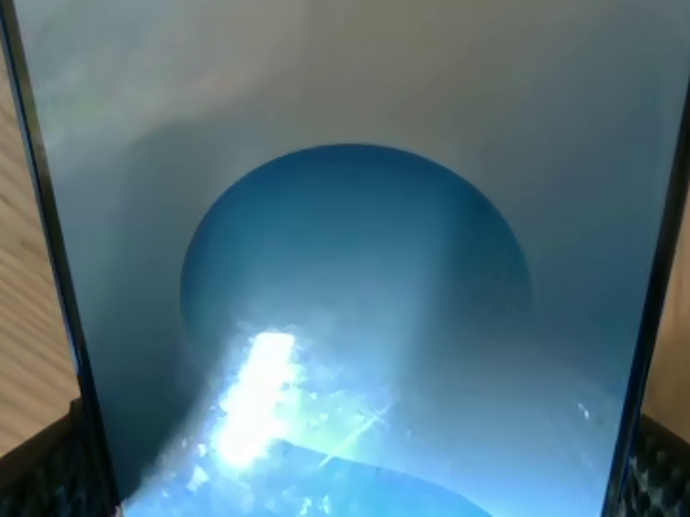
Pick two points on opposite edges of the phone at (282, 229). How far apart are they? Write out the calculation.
Actual size ≈ 7.7 cm
Edge pixels: (45, 229), (677, 229)
Size in the image = 677 - 45 = 632 px
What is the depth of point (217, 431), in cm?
8.7
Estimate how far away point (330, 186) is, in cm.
7.4
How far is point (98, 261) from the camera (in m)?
0.08
